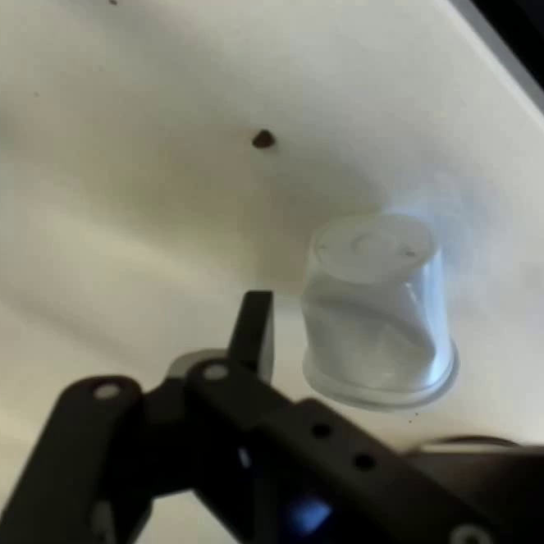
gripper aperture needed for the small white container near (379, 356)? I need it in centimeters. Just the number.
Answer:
4.1
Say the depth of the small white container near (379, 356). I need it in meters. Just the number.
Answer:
0.172
